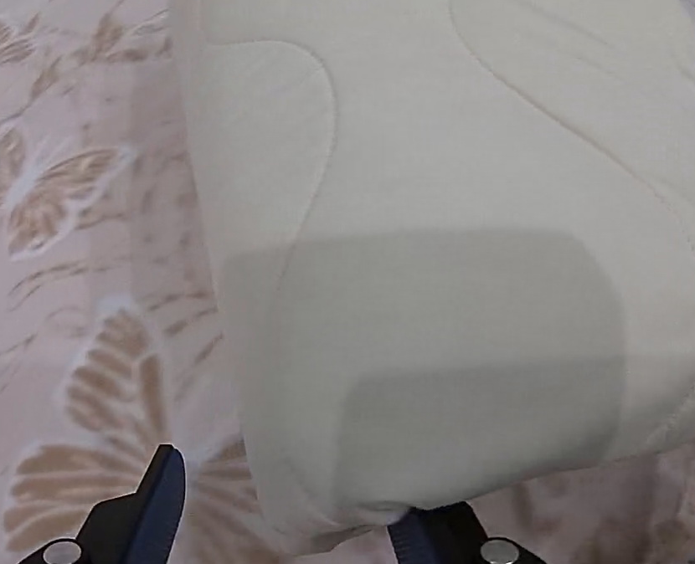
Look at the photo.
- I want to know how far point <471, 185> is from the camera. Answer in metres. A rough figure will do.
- Maybe 0.11 m.
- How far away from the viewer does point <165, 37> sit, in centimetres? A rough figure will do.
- Looks like 32 cm.
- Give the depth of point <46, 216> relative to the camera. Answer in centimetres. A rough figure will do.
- Close to 23 cm.
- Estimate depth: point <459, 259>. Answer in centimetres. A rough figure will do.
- The camera is 10 cm from point <459, 259>.
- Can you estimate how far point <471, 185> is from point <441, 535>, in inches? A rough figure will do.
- About 3 in apart.
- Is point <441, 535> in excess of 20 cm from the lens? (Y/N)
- N
